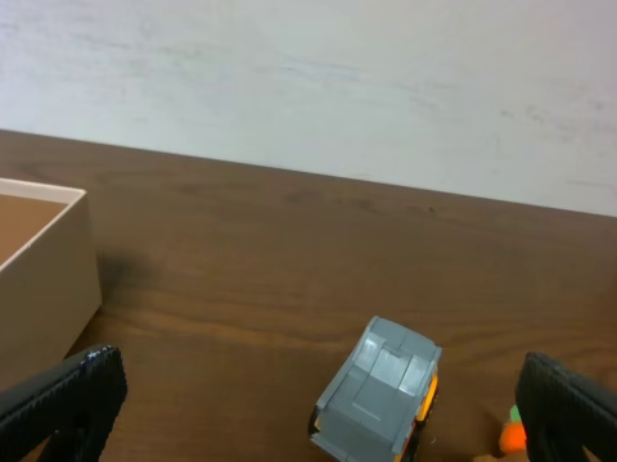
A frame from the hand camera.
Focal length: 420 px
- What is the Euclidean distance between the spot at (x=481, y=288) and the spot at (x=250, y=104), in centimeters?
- approximately 36.7 cm
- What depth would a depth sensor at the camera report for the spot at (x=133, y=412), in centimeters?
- approximately 26.3 cm
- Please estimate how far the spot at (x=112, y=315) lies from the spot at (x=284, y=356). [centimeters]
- approximately 14.0 cm
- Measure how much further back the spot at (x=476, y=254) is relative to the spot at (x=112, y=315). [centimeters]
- approximately 15.6 cm
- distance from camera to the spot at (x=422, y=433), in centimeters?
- approximately 27.7 cm
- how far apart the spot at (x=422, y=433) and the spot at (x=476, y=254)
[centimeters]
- approximately 26.4 cm
